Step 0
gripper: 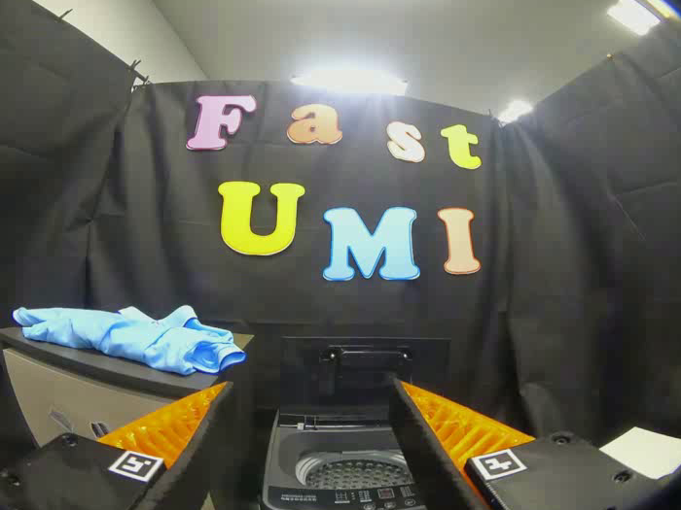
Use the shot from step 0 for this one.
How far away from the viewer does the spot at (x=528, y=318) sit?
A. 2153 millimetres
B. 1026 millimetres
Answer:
B.
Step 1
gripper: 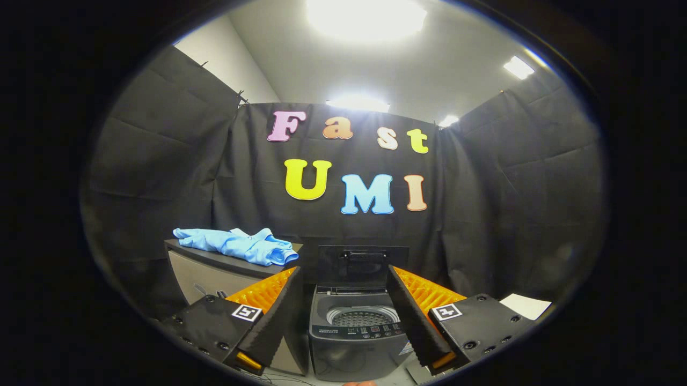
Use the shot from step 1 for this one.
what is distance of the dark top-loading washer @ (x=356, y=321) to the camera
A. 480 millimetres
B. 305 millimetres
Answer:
A.
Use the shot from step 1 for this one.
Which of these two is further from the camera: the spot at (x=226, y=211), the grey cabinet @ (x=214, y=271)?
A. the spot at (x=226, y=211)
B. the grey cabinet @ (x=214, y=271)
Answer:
A.
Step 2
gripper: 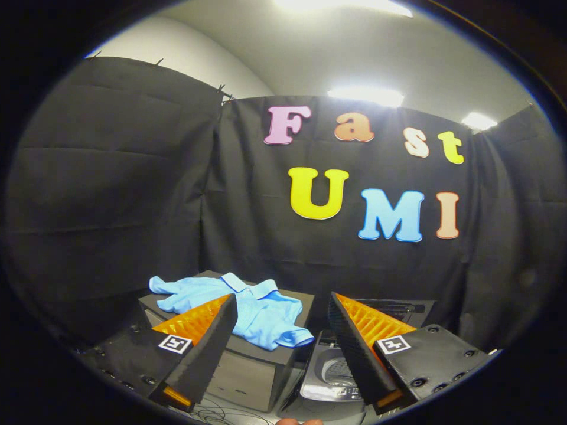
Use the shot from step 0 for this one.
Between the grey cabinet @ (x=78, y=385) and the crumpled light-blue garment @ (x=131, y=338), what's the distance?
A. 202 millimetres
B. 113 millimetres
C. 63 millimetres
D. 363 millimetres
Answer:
B.
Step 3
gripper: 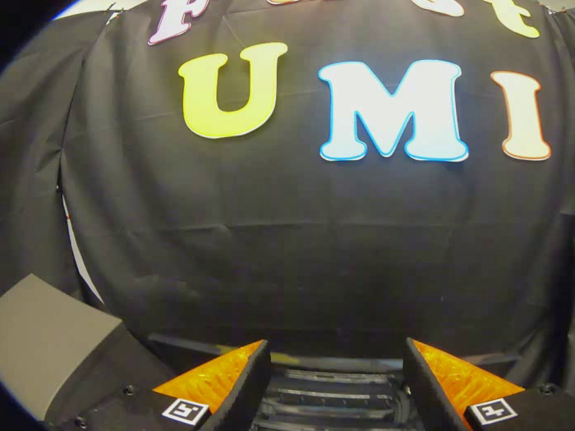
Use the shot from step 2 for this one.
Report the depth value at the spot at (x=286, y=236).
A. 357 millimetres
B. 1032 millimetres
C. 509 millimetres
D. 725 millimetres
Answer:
B.
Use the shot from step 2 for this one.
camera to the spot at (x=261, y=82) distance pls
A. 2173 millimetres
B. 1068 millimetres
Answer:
A.
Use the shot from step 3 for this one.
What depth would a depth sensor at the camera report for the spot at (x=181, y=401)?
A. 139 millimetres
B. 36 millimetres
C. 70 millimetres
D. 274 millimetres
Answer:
C.
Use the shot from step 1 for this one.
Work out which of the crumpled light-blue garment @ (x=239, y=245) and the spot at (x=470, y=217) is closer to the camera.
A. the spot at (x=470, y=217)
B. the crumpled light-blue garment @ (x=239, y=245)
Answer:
B.
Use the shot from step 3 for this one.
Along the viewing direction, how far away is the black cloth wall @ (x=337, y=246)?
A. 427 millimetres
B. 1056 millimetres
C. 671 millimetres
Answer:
C.
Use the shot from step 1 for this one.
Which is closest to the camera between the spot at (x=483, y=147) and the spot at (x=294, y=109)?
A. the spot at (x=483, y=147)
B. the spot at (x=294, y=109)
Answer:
A.
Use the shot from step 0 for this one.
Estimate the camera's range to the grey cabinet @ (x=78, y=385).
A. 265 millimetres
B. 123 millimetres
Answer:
A.
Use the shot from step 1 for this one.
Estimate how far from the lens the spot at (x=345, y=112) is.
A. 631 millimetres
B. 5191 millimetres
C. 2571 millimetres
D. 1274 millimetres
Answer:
D.
